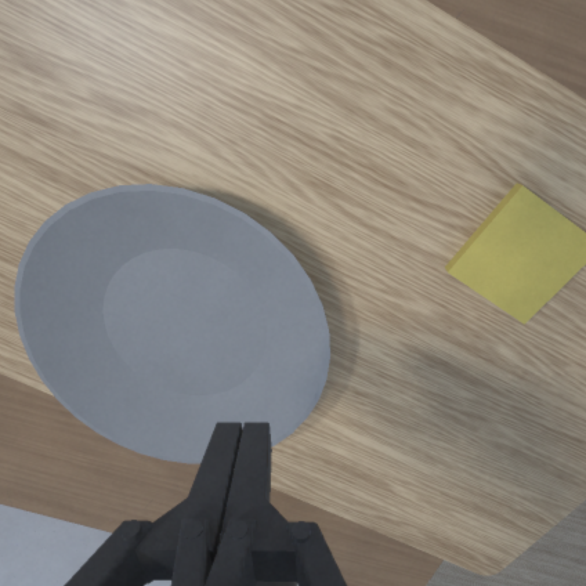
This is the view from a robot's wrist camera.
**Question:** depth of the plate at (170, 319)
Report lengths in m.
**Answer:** 0.252

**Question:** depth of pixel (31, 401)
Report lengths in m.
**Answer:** 0.299

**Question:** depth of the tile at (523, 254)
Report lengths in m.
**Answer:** 0.207

